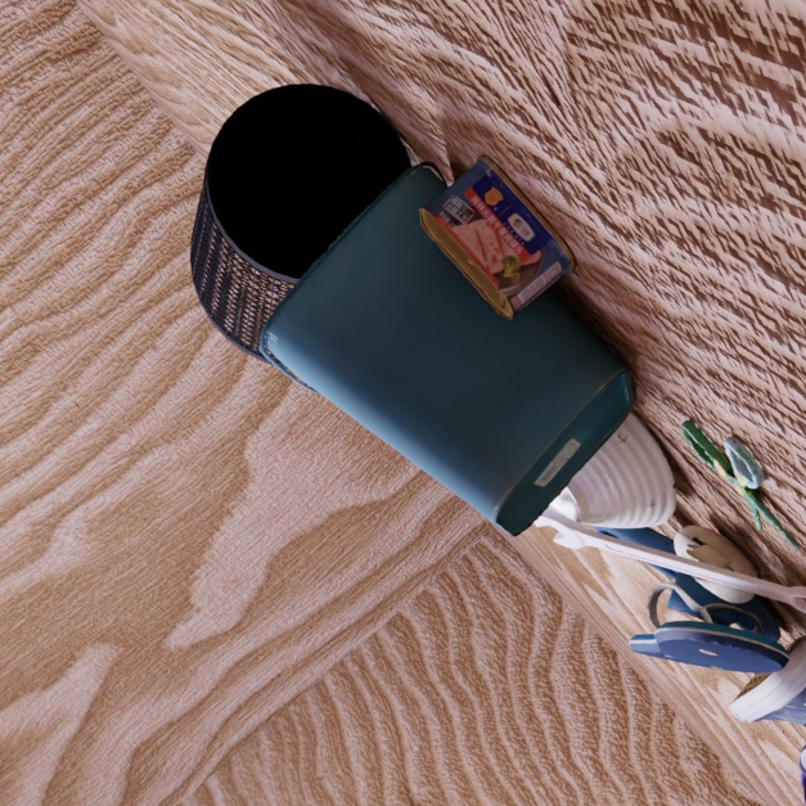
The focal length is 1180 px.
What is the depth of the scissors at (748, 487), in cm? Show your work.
Edge pixels: (688, 418), (798, 550)
Physical span across the view ≈ 12.3 cm
Span in the image = √((798 − 688)² + (550 − 418)²) = 172 px
Depth = focal length × physical span / span in the image = 1180 × 12.3 / 172 = 84.4 cm
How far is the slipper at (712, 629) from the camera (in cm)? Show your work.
Edge pixels: (634, 635), (782, 667)
Physical span across the view ≈ 13.6 cm
Span in the image = √((782 − 634)² + (667 − 635)²) = 151 px
Depth = focal length × physical span / span in the image = 1180 × 13.6 / 151 = 106.3 cm
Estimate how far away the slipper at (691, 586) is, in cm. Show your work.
Edge pixels: (603, 528), (775, 640)
Physical span across the view ≈ 20.0 cm
Span in the image = √((775 − 603)² + (640 − 528)²) = 205 px
Depth = focal length × physical span / span in the image = 1180 × 20.0 / 205 = 115.1 cm
